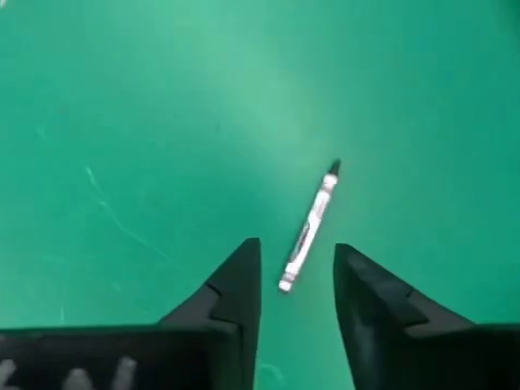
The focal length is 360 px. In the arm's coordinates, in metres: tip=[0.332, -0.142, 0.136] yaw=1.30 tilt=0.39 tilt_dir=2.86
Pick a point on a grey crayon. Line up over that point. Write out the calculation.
Grey crayon: pixel (310, 229)
Where the gripper would land: (282, 234)
Gap right in the picture ≈ 0.017 m
Gap up in the picture ≈ 0.004 m
Picture right, in the arm's axes = (cos(yaw), sin(yaw)) = (cos(1.30), sin(1.30)) = (0.267, 0.964)
Picture up, in the arm's axes = (-sin(yaw), cos(yaw)) = (-0.964, 0.267)
Move = gap right * picture right + gap up * picture up = 0.017 * (0.267, 0.964) + 0.004 * (-0.964, 0.267) = (0.001, 0.017) m
Target = tip + move = (0.332, -0.142) + (0.001, 0.017) = (0.333, -0.125) m
Length of the move = sqrt(0.001^2 + 0.017^2) = 0.017 m
Lined up before the move (within 0.02 m)? 0.017 < 0.02, so yes
